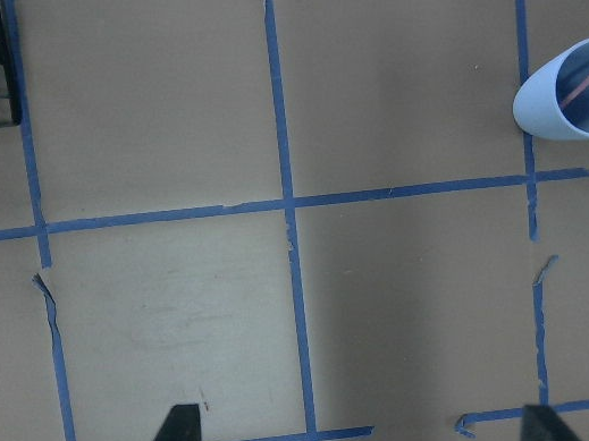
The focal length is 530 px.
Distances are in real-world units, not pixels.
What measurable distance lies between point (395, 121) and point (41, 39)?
341 mm

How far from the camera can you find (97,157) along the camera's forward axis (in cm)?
51.0

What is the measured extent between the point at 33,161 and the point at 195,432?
44.6 cm

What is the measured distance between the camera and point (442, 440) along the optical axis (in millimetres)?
527

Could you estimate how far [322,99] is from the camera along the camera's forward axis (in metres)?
0.506

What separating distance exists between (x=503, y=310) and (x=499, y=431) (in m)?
0.126

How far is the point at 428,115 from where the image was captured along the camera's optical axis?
50.6 centimetres

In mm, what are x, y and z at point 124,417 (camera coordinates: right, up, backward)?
(-169, -196, -527)

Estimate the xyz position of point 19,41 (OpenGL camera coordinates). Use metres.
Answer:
(-0.255, 0.167, -0.503)

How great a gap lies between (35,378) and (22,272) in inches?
4.14

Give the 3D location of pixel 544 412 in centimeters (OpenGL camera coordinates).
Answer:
(6.6, -5.1, -13.5)

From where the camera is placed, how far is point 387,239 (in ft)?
1.687

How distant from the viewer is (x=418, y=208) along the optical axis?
0.512 metres

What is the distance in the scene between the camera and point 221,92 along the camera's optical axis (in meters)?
0.506

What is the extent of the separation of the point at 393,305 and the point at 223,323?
0.555 ft

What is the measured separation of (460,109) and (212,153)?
0.796 ft

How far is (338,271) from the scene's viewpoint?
0.516m

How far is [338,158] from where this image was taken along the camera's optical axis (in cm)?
50.9
